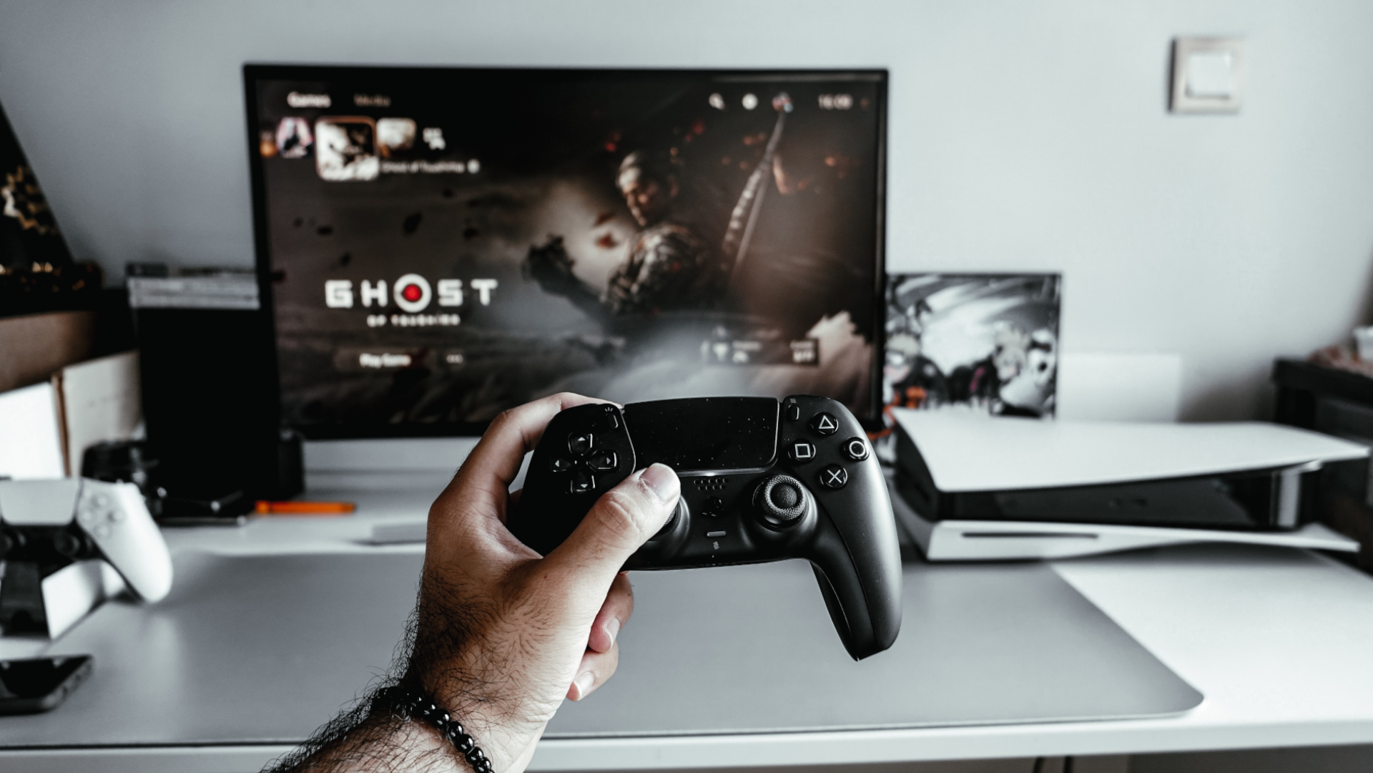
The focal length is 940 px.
the black game controller located at (735, 494) length: 167 mm.
spatial distance the black game controller located at (735, 494) to the black beaded bracelet located at (435, 721): 159 mm.
